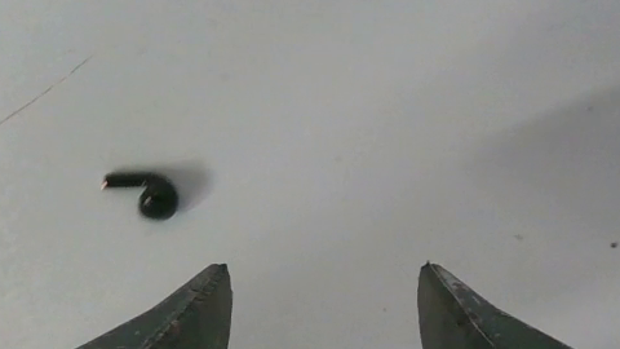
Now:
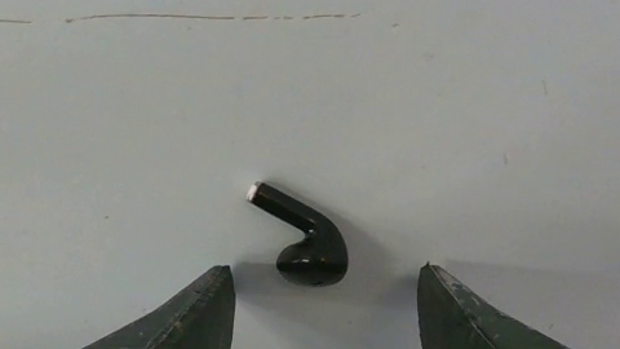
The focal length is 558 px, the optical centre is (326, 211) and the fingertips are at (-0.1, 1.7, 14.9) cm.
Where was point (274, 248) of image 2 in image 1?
[136, 209]
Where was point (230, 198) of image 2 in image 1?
[95, 196]
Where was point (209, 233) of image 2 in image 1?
[92, 226]
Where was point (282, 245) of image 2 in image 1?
[136, 203]
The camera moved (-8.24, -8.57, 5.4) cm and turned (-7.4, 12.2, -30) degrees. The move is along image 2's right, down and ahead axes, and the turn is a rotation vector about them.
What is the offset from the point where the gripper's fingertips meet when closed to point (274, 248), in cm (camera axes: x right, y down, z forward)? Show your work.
Match in image 1: (136, 209)
Lens distortion: small
With the camera's turn undone = (136, 209) rotated by (7.4, -12.2, 30) degrees = (41, -4)
Parallax in y = -4 - 248 = -252 px
Pixels from centre = -4 - 211 = -215 px
Depth = (focal length * move down - pixels from centre * move ahead) / parallax = (558 * (-8.57) - (-215) * 5.4) / (-252) = (-4782.06 - (-1161)) / (-252) = -3621.06 / (-252) = 14.4 cm
Right of the camera = (x - centre x) * depth / focal length = (274 - 326) * 14.4 / 558 = -1.3 cm
Down from the camera = (y - centre y) * depth / focal length = (248 - 211) * 14.4 / 558 = 1.0 cm
From the fingertips = (right, down, depth) - fingertips = (-1.3, 1.0, 14.4) - (-0.1, 1.7, 14.9) = (-1.2, -0.7, -0.5) cm
Between the fingers? yes
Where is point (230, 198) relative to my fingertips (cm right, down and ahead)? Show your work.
Match in image 1: (95, 196)
Lens distortion: small
With the camera's turn undone = (95, 196) rotated by (7.4, -12.2, 30) degrees = (3, -44)
Parallax in y = -44 - 198 = -242 px
Pixels from centre = -44 - 211 = -255 px
Depth = (focal length * move down - pixels from centre * move ahead) / parallax = (558 * (-8.57) - (-255) * 5.4) / (-242) = (-4782.06 - (-1377)) / (-242) = -3405.06 / (-242) = 14.1 cm
Right of the camera = (x - centre x) * depth / focal length = (230 - 326) * 14.1 / 558 = -2.4 cm
Down from the camera = (y - centre y) * depth / focal length = (198 - 211) * 14.1 / 558 = -0.3 cm
From the fingertips = (right, down, depth) - fingertips = (-2.4, -0.3, 14.1) - (-0.1, 1.7, 14.9) = (-2.3, -2.0, -0.8) cm
Between the fingers? no
